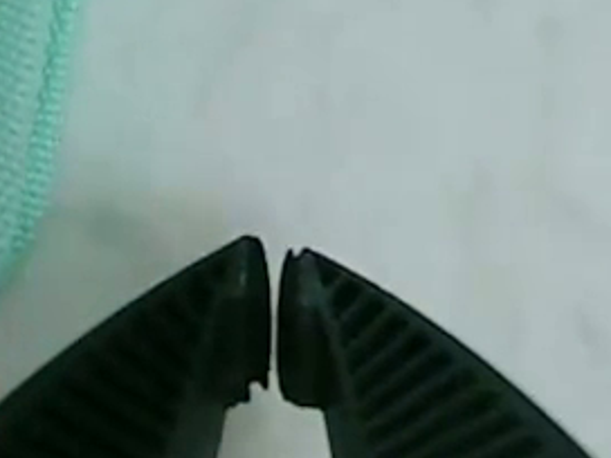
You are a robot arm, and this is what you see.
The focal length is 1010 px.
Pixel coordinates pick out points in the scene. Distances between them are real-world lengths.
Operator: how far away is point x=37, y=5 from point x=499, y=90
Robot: Approximately 7.5 cm.
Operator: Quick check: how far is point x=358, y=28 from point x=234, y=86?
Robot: Straight line: 2.3 cm.
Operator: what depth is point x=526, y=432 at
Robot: The camera is 10.1 cm from point x=526, y=432.
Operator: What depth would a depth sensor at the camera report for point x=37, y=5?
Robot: 15.1 cm from the camera.
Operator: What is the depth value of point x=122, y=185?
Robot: It's 16.3 cm away.
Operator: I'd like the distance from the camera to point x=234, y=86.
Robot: I'd estimate 16.6 cm.
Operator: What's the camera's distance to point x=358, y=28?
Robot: Somewhere near 16.9 cm.
